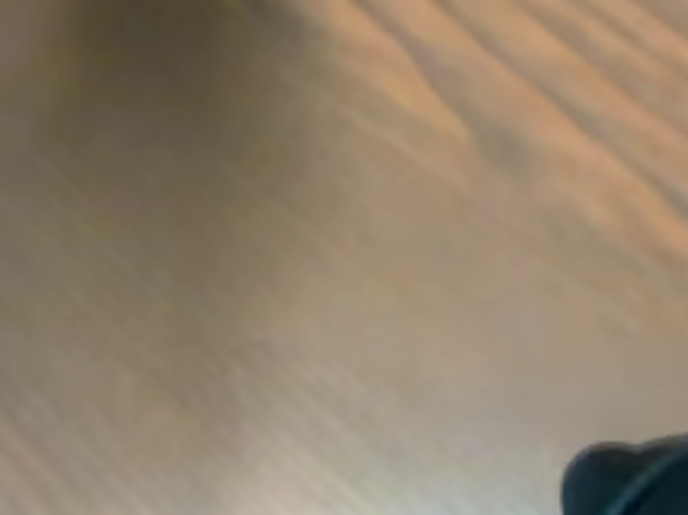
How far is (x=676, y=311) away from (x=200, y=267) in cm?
12.8

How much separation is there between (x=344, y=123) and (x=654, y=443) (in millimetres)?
120

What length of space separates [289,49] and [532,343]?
11.2 cm

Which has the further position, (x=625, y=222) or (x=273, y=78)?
(x=273, y=78)

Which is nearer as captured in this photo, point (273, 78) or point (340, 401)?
point (340, 401)

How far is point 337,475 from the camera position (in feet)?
0.84

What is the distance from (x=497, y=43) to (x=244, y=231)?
0.274 feet

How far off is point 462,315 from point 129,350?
3.63 inches

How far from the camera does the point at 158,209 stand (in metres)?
0.30

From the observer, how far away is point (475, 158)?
0.27 meters

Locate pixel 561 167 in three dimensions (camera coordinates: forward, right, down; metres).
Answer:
(0.256, 0.055, -0.023)

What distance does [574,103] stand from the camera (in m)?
0.26

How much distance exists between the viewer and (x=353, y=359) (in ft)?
0.87

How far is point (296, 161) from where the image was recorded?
289 mm

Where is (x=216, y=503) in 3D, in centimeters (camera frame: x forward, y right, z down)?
(26.8, -3.0, 6.1)

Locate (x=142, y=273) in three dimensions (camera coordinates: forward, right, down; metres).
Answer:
(0.298, -0.052, 0.005)

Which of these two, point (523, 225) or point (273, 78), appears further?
point (273, 78)

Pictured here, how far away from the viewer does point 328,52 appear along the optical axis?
29.5 centimetres

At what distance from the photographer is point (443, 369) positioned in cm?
25.3

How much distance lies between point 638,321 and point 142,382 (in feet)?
0.43

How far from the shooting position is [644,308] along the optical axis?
236mm
